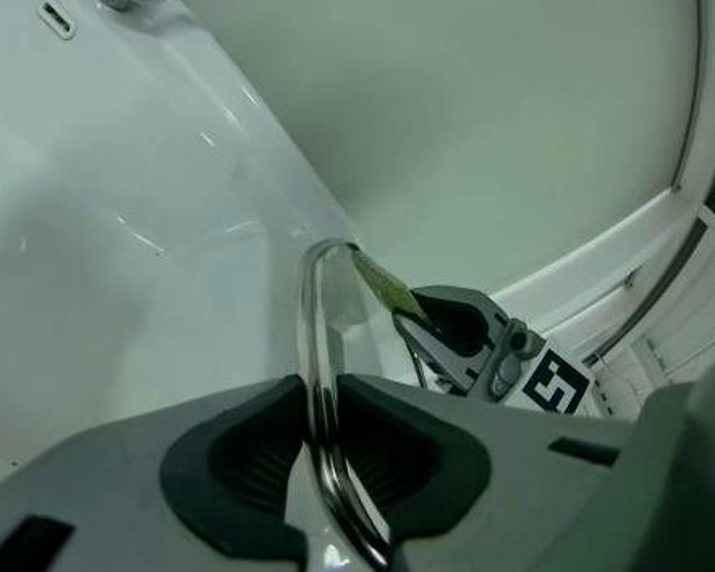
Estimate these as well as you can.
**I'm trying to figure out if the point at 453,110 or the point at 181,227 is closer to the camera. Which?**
point at 181,227

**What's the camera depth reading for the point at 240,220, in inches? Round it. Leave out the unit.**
10

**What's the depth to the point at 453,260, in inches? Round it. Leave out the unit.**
32

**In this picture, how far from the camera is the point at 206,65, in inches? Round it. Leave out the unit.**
7

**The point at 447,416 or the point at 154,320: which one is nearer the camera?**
point at 447,416

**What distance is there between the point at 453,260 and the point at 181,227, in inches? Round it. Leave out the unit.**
31

